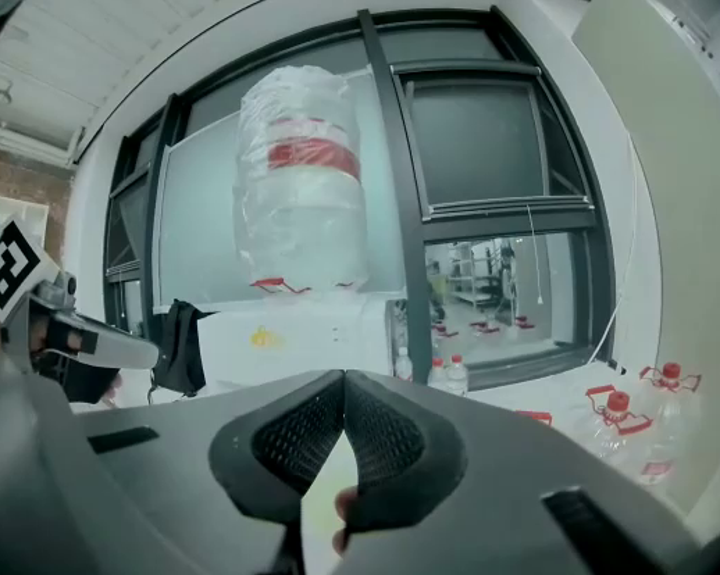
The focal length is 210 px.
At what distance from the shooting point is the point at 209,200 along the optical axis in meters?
1.018

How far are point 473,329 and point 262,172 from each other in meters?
1.010

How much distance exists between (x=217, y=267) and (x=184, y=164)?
880 millimetres

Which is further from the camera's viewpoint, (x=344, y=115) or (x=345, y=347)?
(x=344, y=115)

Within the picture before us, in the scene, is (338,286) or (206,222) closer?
(338,286)

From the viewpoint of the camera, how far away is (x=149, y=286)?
106.2 centimetres

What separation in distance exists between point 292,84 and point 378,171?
654mm

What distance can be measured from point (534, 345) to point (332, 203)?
122.6cm

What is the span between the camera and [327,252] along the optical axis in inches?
12.35

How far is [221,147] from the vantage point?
3.247ft

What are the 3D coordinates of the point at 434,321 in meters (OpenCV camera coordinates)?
(0.337, 0.157, 0.933)

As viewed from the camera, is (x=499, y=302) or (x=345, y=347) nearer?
(x=345, y=347)

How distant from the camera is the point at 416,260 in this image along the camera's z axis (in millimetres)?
793

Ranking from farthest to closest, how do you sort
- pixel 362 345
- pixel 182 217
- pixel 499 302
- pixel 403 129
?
pixel 182 217, pixel 499 302, pixel 403 129, pixel 362 345

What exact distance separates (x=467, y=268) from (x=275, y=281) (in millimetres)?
865

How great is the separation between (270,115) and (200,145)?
1.368 meters

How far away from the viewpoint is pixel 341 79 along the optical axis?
0.969 ft

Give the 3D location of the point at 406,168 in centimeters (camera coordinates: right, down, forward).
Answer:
(19.6, -48.0, 77.1)

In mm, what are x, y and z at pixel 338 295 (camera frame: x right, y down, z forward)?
(-35, 13, 339)

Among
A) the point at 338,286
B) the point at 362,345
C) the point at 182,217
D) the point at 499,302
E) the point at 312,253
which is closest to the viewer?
the point at 362,345

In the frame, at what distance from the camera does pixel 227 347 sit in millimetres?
281

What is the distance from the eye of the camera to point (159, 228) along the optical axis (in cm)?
109.8

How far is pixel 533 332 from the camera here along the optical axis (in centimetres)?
92.5
